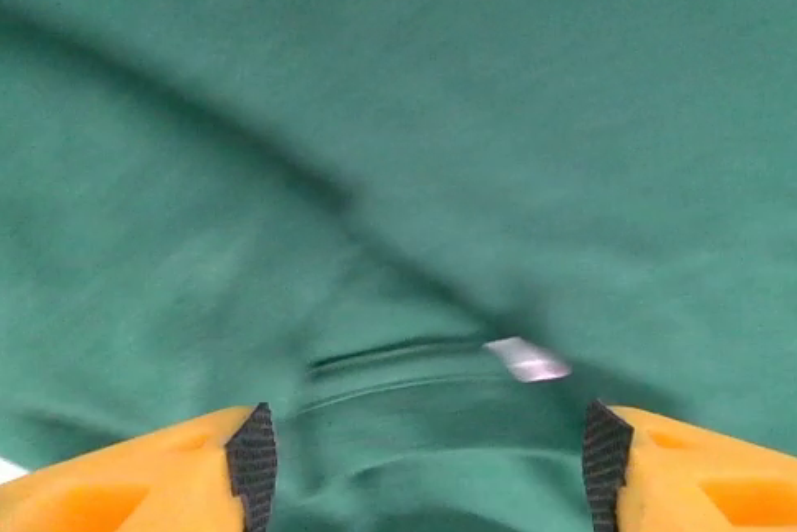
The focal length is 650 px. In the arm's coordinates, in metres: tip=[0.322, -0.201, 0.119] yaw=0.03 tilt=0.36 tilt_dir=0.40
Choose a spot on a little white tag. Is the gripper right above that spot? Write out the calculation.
Little white tag: at (523, 362)
Spot straight below the gripper: (313, 227)
Error right in the image: about 0.058 m
Error up in the image: about -0.047 m
Image right, in the arm's axes = (cos(yaw), sin(yaw)) = (cos(0.03), sin(0.03)) = (1.000, 0.030)
Image up, in the arm's axes = (-sin(yaw), cos(yaw)) = (-0.030, 1.000)
Move = error right * image right + error up * image up = 0.058 * (1.000, 0.030) + (-0.047) * (-0.030, 1.000) = (0.059, -0.045) m
Goal = tip + move = (0.322, -0.201) + (0.059, -0.045) = (0.381, -0.246) m
Length of the move = sqrt(0.059^2 + (-0.045)^2) = 0.074 m
Lined up (within 0.02 m)? 0.074 >= 0.02, so no
